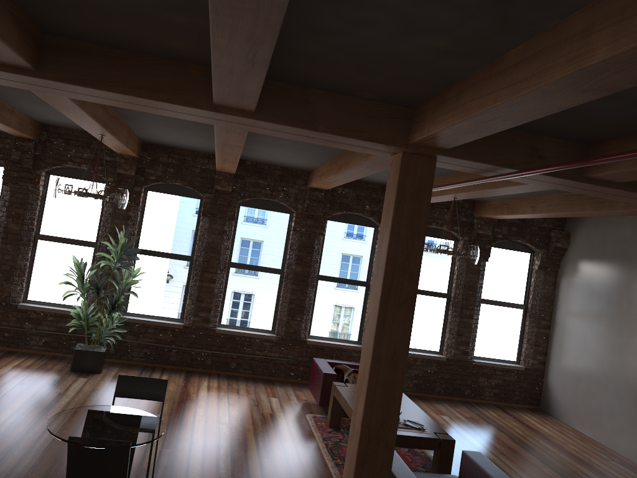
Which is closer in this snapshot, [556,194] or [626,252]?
[556,194]

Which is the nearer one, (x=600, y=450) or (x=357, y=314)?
(x=600, y=450)

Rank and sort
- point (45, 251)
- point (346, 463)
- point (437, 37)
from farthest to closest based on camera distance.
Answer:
point (45, 251) → point (346, 463) → point (437, 37)

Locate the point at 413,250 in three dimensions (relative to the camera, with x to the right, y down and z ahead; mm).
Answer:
(741, 287, 4275)

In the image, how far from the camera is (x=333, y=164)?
6.99 m

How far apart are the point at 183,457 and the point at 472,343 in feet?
18.7

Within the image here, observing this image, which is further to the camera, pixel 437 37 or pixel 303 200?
pixel 303 200

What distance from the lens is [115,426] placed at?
3.54m

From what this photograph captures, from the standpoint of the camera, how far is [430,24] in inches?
103

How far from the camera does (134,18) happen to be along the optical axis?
3.17 m

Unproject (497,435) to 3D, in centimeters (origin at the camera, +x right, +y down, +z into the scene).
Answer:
(250, 310, 771)

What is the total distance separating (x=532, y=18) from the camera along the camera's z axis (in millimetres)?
2394

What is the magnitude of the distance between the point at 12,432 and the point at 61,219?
3.88 m

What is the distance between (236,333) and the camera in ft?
28.6

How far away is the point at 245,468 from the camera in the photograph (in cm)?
536

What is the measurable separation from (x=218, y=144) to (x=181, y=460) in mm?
3140

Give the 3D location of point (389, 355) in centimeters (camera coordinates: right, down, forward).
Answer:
(54, 109, 422)

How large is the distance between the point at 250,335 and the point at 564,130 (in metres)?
6.07

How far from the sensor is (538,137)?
14.3ft

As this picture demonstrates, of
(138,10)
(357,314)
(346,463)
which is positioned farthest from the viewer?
(357,314)

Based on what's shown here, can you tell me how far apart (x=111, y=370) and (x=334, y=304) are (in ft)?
11.7

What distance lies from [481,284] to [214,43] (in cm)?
798

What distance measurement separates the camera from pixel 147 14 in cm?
307
